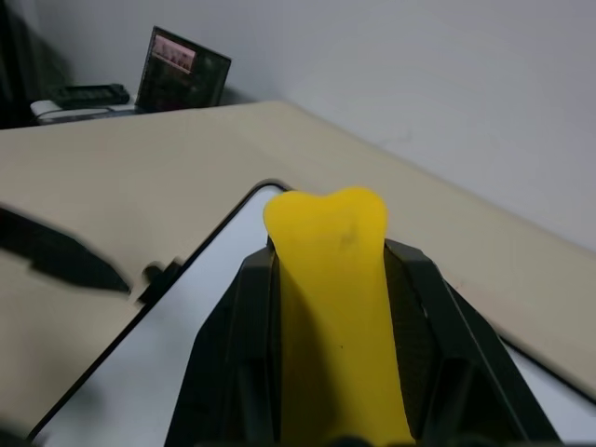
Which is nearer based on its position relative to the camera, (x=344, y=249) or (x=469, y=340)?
(x=469, y=340)

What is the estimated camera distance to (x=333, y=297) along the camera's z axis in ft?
0.291

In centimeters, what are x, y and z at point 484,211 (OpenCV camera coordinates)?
(26.9, -1.6, 51.3)

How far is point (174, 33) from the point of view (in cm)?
79.9

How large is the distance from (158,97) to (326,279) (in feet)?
2.911

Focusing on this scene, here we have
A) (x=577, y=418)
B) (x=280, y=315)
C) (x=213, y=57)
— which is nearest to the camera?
(x=280, y=315)

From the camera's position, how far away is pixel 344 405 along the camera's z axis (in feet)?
0.261

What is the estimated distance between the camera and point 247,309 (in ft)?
0.228

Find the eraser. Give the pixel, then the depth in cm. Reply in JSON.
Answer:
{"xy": [335, 308], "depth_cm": 8.8}

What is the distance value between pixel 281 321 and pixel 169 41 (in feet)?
2.827

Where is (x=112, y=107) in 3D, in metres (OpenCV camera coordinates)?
(-0.434, -0.278, 0.875)

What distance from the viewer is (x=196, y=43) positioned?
31.79 inches

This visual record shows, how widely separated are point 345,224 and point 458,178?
0.510m

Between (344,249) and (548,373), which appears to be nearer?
(344,249)

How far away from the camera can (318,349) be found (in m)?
0.084

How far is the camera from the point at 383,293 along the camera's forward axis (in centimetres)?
8.9

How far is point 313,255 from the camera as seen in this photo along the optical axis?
0.093 meters

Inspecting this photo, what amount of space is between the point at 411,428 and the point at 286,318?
3.5 centimetres
